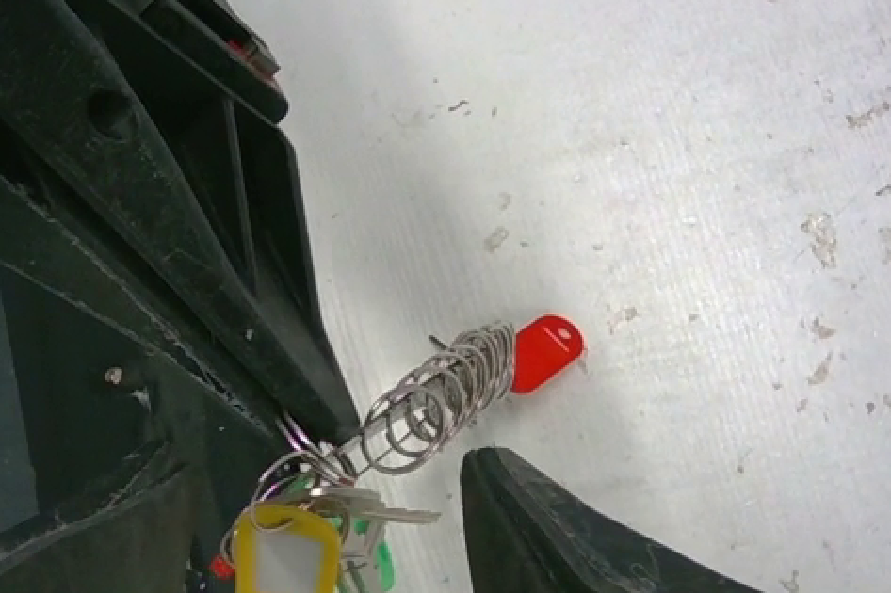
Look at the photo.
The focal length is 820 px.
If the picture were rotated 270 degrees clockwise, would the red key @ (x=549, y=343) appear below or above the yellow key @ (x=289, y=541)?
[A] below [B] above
[B] above

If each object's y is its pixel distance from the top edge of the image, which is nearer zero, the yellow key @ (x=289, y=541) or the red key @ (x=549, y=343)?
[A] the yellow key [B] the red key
[B] the red key

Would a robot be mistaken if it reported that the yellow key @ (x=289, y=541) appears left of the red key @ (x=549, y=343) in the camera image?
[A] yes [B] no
[B] no

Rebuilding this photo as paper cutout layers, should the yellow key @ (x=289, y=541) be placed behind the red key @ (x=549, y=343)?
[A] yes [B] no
[B] no

